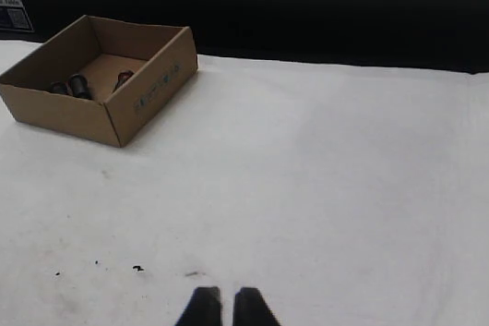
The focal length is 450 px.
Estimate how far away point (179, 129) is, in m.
0.454
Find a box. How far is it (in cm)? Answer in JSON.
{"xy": [65, 110], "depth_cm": 44.3}
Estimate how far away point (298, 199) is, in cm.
36.5
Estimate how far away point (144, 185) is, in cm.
40.6
